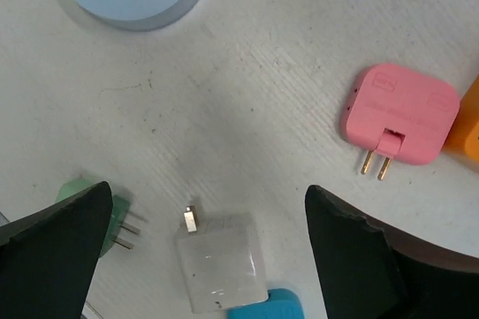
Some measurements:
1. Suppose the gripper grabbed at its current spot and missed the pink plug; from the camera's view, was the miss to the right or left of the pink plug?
Left
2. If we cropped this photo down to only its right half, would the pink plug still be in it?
Yes
